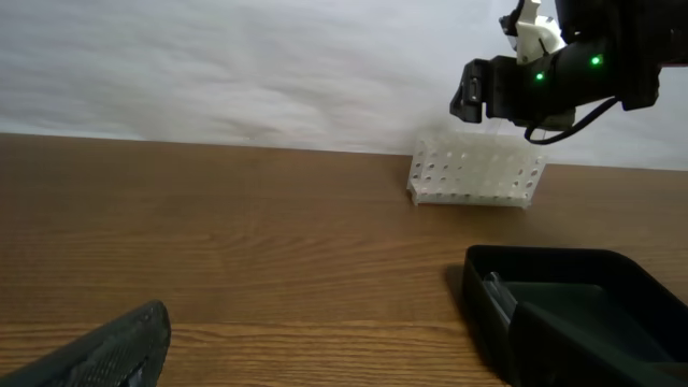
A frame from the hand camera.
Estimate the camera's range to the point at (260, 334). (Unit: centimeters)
From where the picture was taken, the point at (260, 334) is about 29.2 cm away.
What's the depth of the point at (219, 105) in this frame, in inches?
The point at (219, 105) has a depth from the camera of 23.4 in.
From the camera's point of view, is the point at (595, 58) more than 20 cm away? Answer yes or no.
yes
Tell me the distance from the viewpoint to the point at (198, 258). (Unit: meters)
The range from the camera to the point at (198, 258) is 0.365 m.
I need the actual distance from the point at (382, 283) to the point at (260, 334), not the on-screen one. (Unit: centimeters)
Taking depth into account, the point at (382, 283) and the point at (260, 334) are 13.1 cm apart.
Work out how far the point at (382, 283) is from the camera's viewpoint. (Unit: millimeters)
The distance from the camera to the point at (382, 283) is 357 mm.
